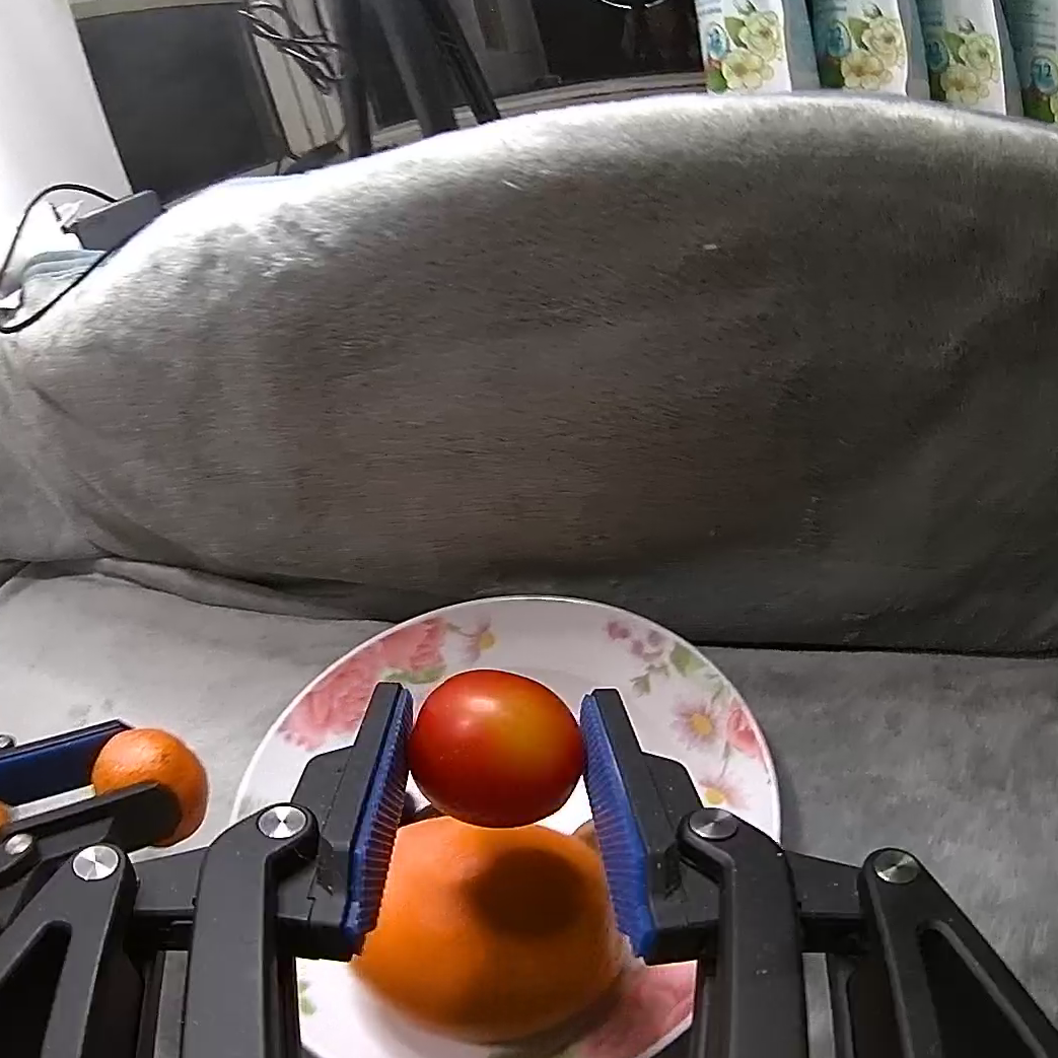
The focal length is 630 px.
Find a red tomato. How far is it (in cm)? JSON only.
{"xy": [498, 755], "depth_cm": 10.5}
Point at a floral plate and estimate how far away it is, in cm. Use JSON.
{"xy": [685, 709], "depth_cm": 19.3}
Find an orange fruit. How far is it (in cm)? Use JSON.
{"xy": [493, 937], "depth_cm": 11.8}
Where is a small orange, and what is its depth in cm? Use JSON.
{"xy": [138, 755], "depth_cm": 15.0}
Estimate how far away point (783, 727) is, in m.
0.200
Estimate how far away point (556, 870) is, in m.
0.131
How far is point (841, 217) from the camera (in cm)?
12.4
